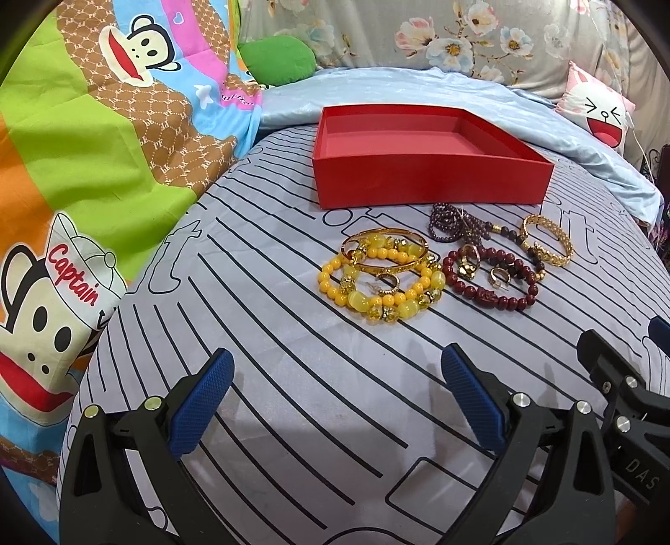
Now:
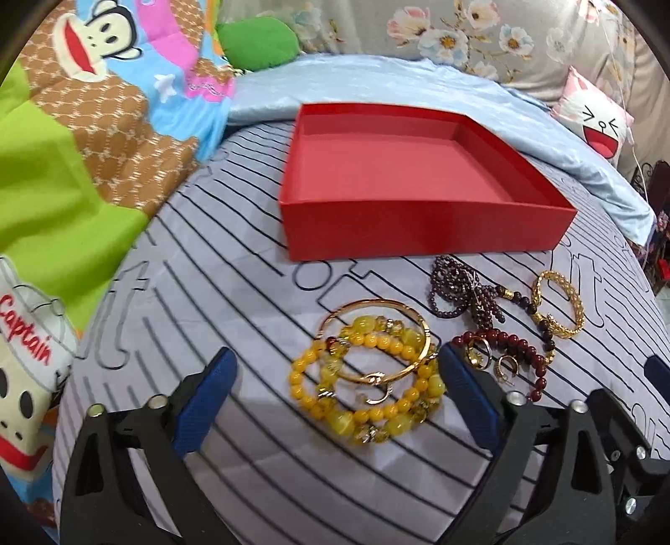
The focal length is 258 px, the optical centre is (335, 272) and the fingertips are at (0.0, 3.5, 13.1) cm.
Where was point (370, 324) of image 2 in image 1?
[381, 240]
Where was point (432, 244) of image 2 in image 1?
[431, 194]
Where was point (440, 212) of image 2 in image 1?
[436, 165]
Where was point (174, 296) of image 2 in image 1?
[225, 237]
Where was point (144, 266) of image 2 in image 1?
[196, 223]
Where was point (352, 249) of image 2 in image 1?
[368, 198]
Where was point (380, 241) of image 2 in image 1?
[388, 190]
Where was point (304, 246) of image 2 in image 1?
[330, 195]
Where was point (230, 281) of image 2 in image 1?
[273, 225]
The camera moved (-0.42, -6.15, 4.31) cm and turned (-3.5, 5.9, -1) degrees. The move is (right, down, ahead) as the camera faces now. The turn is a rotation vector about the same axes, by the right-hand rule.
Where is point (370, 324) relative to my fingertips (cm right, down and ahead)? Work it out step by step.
In image 1: (381, 240)
Lens distortion: small
Without the rotation = (381, 240) rotated by (3.5, -5.9, 1) degrees = (355, 225)
Parallax in y = 225 - 324 = -99 px
Pixels from centre = 225 - 272 = -47 px
Depth = (focal length × move down - pixels from centre × move ahead) / parallax = (258 × (-6.15) - (-47) × 4.31) / (-99) = (-1586.7 - (-202.57)) / (-99) = -1384.13 / (-99) = 14.0 cm
Right of the camera = (x - centre x) × depth / focal length = (370 - 335) × 14.0 / 258 = 1.9 cm
Down from the camera = (y - centre y) × depth / focal length = (324 - 272) × 14.0 / 258 = 2.8 cm
From the fingertips = (right, down, depth) - fingertips = (1.9, 2.8, 14.0) - (0.0, 3.5, 13.1) = (1.9, -0.7, 0.9) cm
Between the fingers? maybe
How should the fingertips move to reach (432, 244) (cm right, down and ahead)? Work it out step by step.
In image 1: (431, 194)
Lens distortion: too large to triangulate
Depth ≈ 16.5 cm
Right of the camera ≈ 6.6 cm
Down from the camera ≈ -1.9 cm
From the fingertips = (right, down, depth) - fingertips = (6.6, -1.9, 16.5) - (0.0, 3.5, 13.1) = (6.6, -5.4, 3.4) cm
Between the fingers? no
